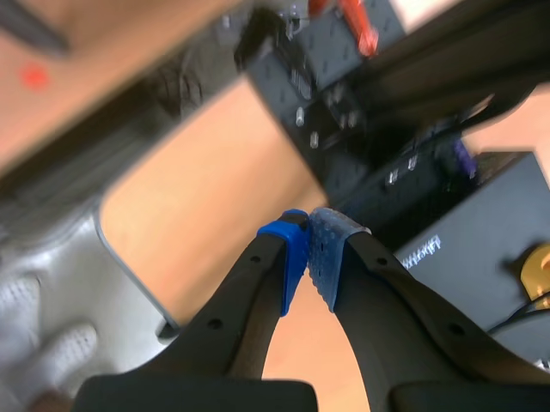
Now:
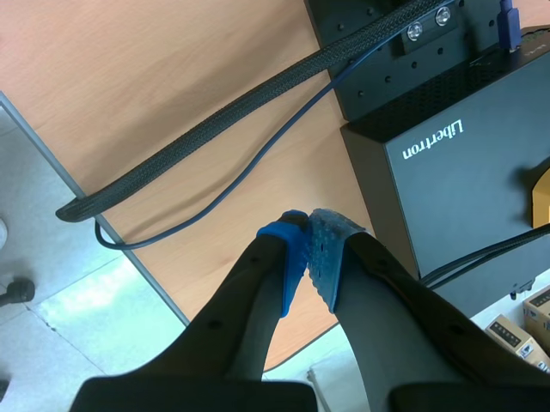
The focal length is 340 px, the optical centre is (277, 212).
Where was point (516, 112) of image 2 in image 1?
[482, 223]
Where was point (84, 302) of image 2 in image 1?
hidden
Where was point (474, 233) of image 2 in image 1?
[479, 317]
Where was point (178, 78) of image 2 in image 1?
[234, 240]
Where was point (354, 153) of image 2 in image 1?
hidden
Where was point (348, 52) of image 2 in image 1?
[345, 207]
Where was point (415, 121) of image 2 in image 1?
[403, 244]
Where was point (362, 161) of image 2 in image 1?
hidden
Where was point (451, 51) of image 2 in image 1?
[427, 179]
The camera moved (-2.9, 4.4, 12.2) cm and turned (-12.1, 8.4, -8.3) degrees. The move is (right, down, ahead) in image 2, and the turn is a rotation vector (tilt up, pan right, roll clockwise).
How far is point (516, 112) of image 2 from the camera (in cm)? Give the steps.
Match in image 1: (482, 223)
Lens distortion: small
With the camera's turn undone = (482, 223) rotated by (12.1, -8.4, 8.3) degrees = (422, 177)
Shift in x = 422 - 516 = -94 px
Pixels from centre = 422 - 277 = 145 px
Depth = (focal length · move right - pixels from centre · move ahead) / shift = (340 · (-2.9) - 145 · 12.2) / (-94) = (-986 - 1769) / (-94) = -2755 / (-94) = 29.3 cm
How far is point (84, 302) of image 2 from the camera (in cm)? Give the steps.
Match in image 1: hidden, so can't triangulate
Estimated depth ≈ 107.0 cm
